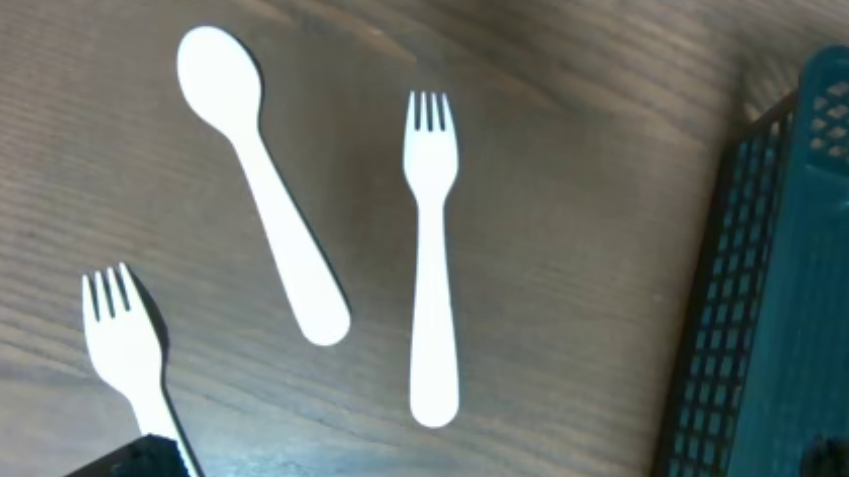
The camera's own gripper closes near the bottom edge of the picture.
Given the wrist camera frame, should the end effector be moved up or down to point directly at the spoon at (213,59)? Up
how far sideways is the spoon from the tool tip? Left 0.128 m
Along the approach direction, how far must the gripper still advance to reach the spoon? 0.242 m
